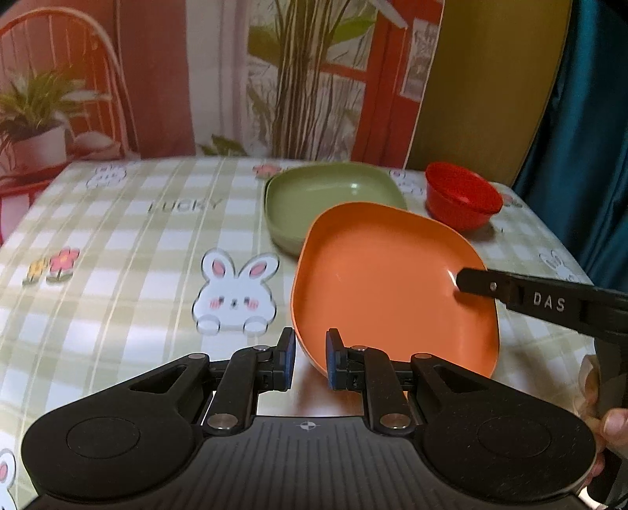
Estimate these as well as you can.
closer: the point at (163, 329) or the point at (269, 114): the point at (163, 329)
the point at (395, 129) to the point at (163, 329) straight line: 45 centimetres
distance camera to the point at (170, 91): 36 centimetres
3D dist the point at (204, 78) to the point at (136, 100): 12 centimetres
